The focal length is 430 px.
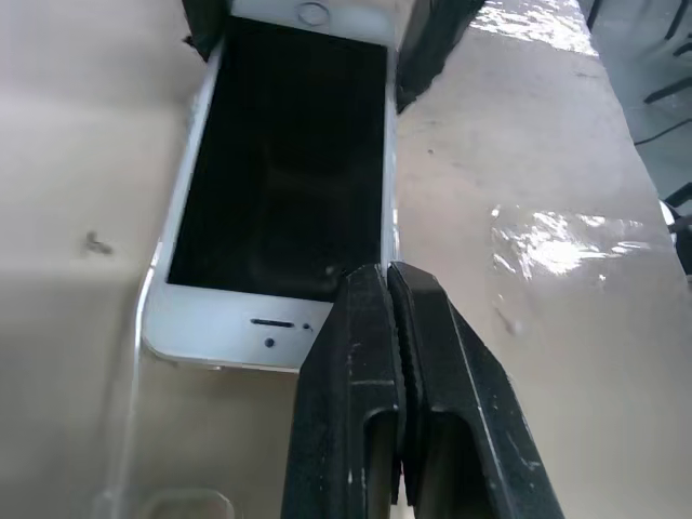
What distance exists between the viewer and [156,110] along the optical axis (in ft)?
0.417

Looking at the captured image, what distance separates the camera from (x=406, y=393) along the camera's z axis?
0.061 metres

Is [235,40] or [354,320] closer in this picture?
[354,320]

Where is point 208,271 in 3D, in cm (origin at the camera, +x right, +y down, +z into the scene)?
(-3.2, 0.2, 10.0)

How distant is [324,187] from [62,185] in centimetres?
6.9

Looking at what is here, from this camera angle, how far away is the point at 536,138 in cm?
15.5

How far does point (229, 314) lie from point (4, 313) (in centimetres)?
5.0

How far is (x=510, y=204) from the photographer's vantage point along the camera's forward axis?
0.447ft

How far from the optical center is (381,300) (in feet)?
0.258

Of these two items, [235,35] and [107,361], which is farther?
[235,35]

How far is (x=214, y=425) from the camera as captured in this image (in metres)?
0.090

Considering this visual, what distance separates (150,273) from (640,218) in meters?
0.155

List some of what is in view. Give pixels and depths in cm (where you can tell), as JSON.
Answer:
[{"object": "white smartphone", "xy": [283, 184], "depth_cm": 11.2}, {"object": "clear plastic phone case", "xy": [138, 357]}]

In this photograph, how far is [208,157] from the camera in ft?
0.363

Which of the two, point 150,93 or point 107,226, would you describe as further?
point 150,93

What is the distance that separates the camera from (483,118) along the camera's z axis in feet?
0.505

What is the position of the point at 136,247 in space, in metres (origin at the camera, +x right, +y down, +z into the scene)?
(-0.052, -0.004, 0.106)

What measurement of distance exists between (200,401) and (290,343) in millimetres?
23
